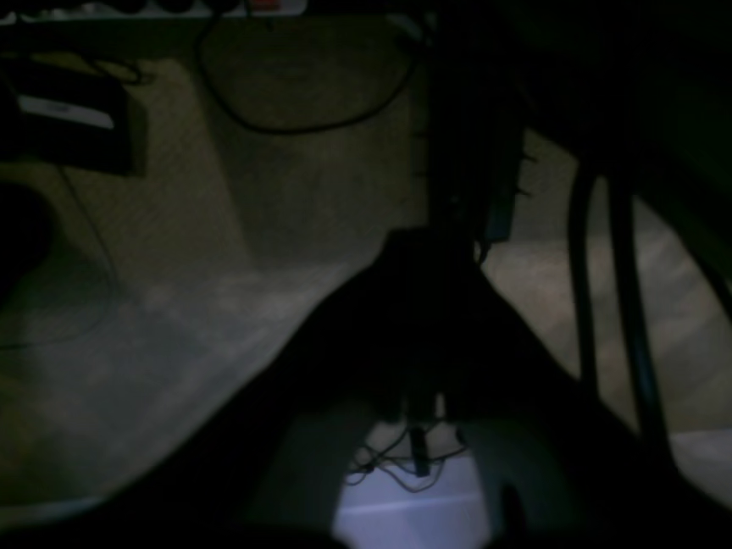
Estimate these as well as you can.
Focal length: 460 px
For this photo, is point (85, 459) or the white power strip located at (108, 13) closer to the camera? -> The nearer one is the white power strip located at (108, 13).
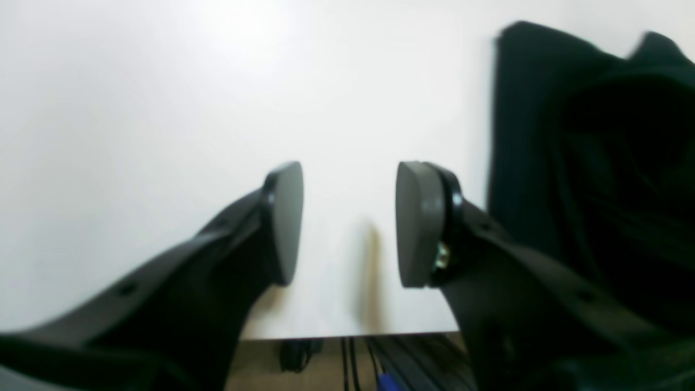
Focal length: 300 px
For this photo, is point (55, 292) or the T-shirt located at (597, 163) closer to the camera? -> The nearer one is point (55, 292).
